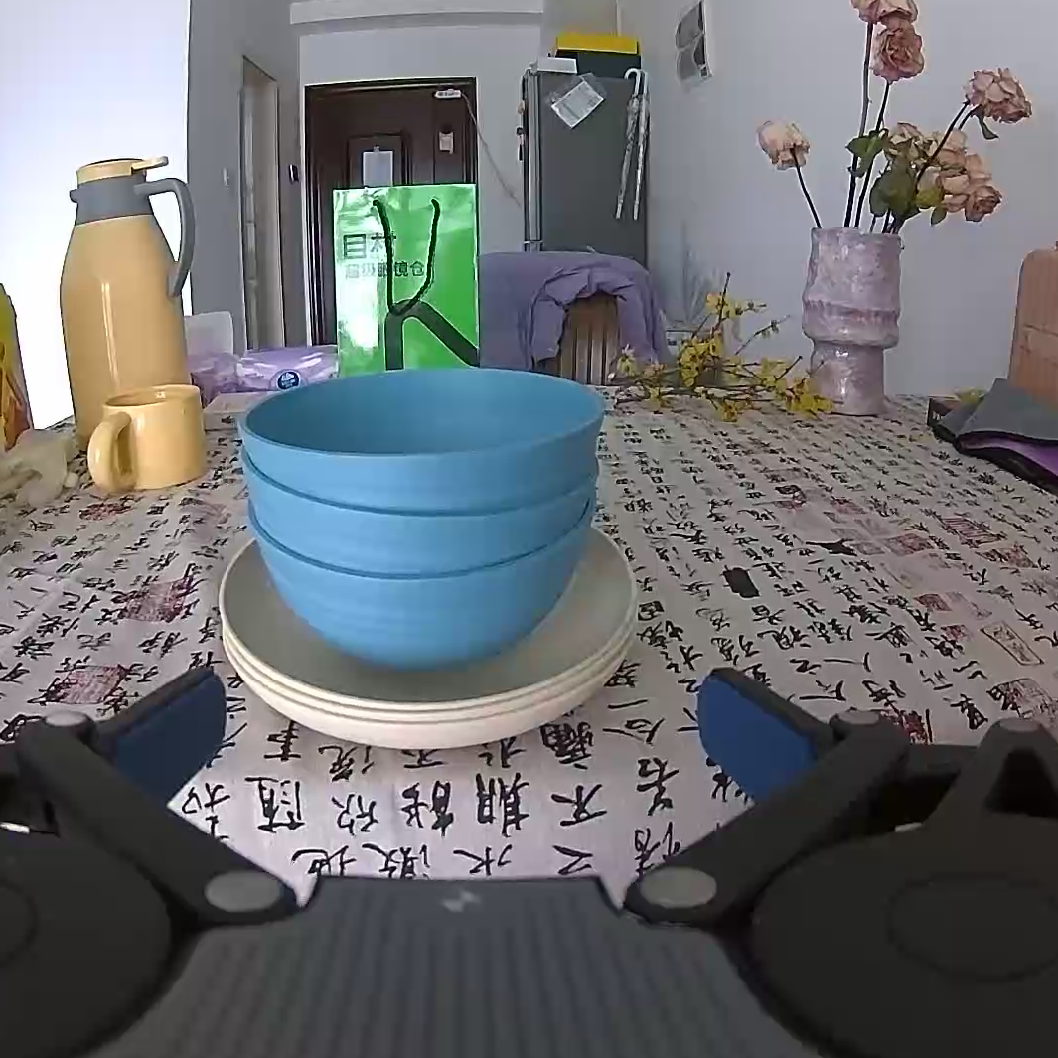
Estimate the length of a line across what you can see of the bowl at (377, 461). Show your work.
Real span ≈ 12.7 cm
Opposite edges: (242, 440), (595, 440)
Apparent span = 595 − 242 = 353 px
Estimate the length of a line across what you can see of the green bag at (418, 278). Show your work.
Real span ≈ 16.5 cm
Opposite edges: (336, 281), (476, 277)
Apparent span = √((476 − 336)² + (281 − 277)²) = 140 px
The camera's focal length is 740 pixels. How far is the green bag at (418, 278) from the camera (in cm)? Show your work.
Depth = focal length × real span / apparent span = 740 × 16.5 / 140 = 87.2 cm
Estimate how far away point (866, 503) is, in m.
0.556
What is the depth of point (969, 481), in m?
0.607
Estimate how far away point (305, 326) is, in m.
4.837
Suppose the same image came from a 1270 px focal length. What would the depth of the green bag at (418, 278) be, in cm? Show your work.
Depth = focal length × real span / apparent span = 1270 × 16.5 / 140 = 149.7 cm
